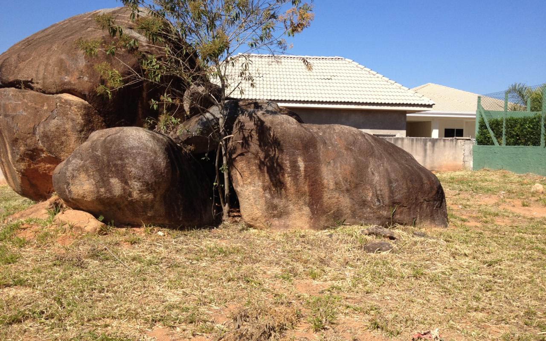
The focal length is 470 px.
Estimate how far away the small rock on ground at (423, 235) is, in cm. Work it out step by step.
Endpoints: (412, 233), (432, 237)
Actual size: about 28.5 cm
Size in pixels = sqrt((432 - 412)^2 + (237 - 233)^2) = 20 px
Distance from the camera = focal length * actual size / size in pixels = 470 * 28.5 / 20 = 669.8 cm
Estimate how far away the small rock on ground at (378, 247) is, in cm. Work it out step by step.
Endpoints: (363, 248), (392, 246)
Actual size: about 37.8 cm
Size in pixels = sqrt((392 - 363)^2 + (248 - 246)^2) = 29 px
Distance from the camera = focal length * actual size / size in pixels = 470 * 37.8 / 29 = 612.6 cm
